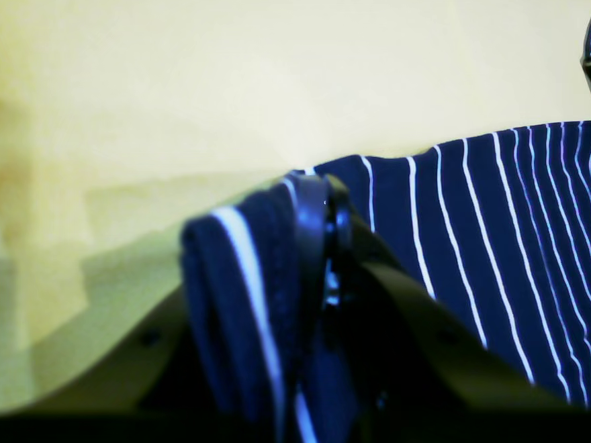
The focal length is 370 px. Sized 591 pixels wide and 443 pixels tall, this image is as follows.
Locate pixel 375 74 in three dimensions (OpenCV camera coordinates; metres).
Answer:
(0.046, -0.084, 0.208)

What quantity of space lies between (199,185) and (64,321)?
0.07 meters

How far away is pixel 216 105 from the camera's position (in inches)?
6.06

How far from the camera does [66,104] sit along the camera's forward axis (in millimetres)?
126

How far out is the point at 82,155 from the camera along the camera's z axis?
128 mm

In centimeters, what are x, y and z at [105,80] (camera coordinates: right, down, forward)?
(-6.9, -5.1, 13.2)

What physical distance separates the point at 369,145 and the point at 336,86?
0.116ft

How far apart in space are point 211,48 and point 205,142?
0.138 feet

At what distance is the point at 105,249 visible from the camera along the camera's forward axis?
12.8cm

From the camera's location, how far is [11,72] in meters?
0.12

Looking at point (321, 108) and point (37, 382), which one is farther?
point (321, 108)

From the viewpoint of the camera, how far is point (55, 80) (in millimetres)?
124

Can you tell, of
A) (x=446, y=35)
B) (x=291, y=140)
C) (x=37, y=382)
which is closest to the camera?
(x=37, y=382)

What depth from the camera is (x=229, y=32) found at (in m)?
0.16

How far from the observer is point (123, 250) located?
0.427 ft

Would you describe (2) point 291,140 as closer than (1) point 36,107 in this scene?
No

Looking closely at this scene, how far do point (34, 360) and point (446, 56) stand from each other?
0.912 ft

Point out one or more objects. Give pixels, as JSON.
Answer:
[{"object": "T-shirt", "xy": [535, 245]}]
